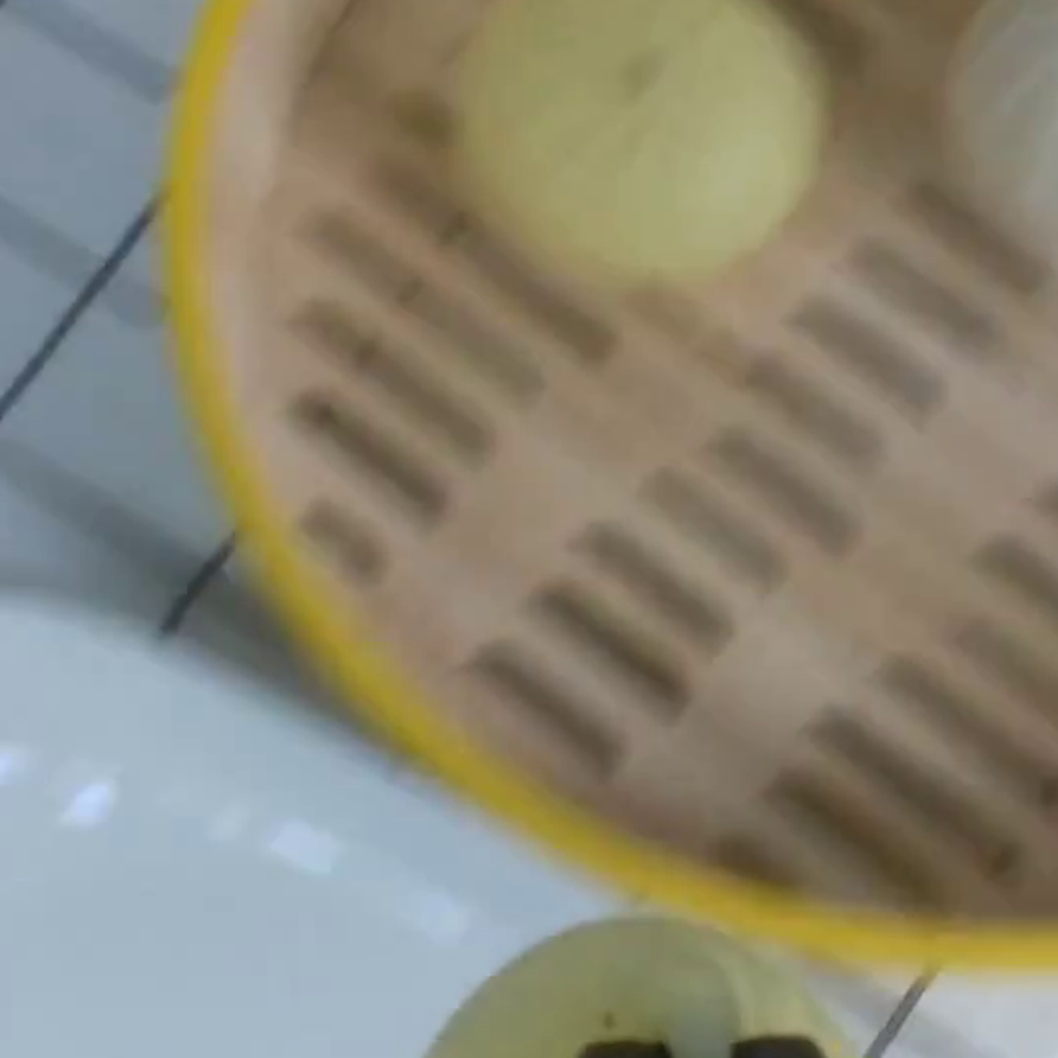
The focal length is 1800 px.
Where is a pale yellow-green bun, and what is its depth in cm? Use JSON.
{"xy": [634, 78], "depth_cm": 29.8}
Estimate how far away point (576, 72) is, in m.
0.298
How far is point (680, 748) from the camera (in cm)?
28.4
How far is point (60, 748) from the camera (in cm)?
30.3
